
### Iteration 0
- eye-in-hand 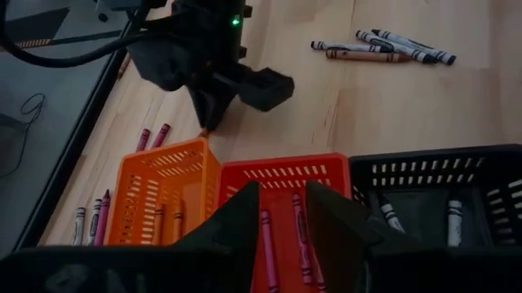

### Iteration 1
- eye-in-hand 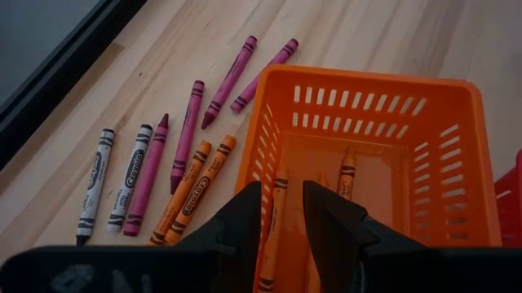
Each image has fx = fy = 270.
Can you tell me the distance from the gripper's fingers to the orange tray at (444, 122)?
103 millimeters
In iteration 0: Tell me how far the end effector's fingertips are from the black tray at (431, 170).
152 millimeters
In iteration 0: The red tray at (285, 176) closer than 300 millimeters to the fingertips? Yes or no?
yes
